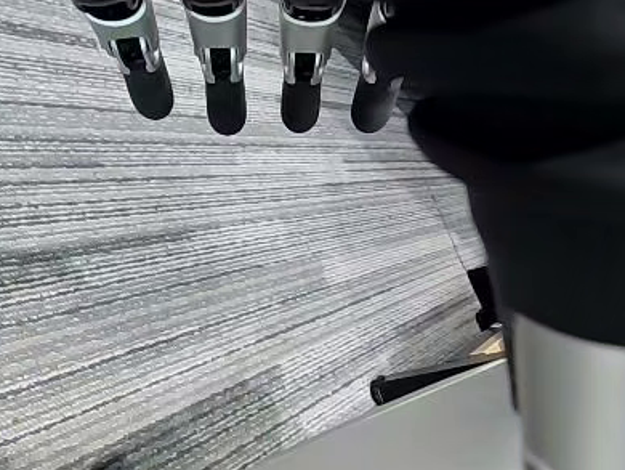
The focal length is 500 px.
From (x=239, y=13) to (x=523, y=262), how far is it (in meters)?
0.115

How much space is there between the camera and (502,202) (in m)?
0.064

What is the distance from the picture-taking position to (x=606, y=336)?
66mm

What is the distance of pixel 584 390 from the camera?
73 millimetres

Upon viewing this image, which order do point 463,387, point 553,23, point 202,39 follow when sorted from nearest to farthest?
point 553,23 < point 202,39 < point 463,387

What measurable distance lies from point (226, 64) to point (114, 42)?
0.128 feet

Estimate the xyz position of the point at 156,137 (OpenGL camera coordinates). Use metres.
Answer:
(-0.171, 0.107, -0.530)

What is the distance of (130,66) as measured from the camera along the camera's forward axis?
152mm

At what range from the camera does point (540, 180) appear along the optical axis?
2.28 inches

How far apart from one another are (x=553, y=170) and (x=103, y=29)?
12.0 cm

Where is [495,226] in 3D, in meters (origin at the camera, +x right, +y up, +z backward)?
(0.023, 0.001, -0.067)

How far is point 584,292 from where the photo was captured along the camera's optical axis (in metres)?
0.065

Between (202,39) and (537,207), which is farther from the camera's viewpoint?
(202,39)

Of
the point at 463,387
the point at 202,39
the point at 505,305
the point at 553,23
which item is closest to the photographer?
the point at 553,23

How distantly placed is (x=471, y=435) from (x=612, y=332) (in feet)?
0.443

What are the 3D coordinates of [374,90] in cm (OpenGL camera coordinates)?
(2.0, 4.8, -16.9)

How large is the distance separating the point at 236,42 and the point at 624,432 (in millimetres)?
138

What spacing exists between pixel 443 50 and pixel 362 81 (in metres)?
0.120

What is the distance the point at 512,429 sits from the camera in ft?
0.592

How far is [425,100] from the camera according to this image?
6.8 centimetres

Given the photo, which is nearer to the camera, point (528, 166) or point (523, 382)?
point (528, 166)

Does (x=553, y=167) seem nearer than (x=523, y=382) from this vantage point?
Yes

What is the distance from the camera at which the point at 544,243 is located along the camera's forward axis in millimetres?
64
